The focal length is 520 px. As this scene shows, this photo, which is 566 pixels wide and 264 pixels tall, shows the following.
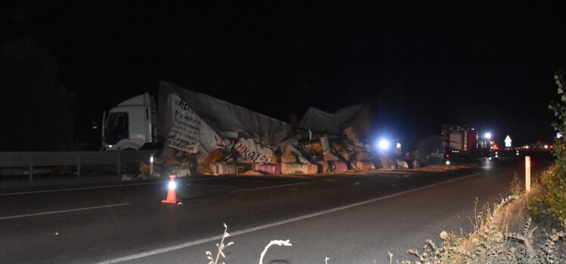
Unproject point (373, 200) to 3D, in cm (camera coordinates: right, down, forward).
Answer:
(232, 176, 1335)

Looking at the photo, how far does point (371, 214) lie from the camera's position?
11.0 metres

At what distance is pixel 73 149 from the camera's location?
23625mm

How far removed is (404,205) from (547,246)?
680 centimetres

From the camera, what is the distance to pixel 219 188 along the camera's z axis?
15750mm

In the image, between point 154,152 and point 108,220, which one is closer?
point 108,220

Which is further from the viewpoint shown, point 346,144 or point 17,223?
point 346,144

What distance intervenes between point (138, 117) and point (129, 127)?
23.3 inches

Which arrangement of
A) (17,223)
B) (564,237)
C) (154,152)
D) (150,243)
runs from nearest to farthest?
(564,237) → (150,243) → (17,223) → (154,152)

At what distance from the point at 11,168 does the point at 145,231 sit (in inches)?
515

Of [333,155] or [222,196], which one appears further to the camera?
[333,155]

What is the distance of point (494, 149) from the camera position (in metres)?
46.4

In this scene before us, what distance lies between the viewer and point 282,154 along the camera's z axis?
82.0 ft

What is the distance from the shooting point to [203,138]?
2381 centimetres

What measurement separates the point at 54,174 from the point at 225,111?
881cm

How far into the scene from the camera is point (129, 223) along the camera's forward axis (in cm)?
951

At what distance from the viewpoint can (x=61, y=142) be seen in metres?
22.3

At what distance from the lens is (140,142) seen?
22516 mm

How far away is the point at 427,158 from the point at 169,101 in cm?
1791

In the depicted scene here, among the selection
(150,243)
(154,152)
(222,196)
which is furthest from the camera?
(154,152)

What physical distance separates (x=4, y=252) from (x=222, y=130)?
17.7 metres

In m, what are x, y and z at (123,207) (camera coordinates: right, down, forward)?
(-3.51, 1.66, 11.45)

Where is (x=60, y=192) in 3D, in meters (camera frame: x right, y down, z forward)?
(-6.23, 1.69, 14.56)
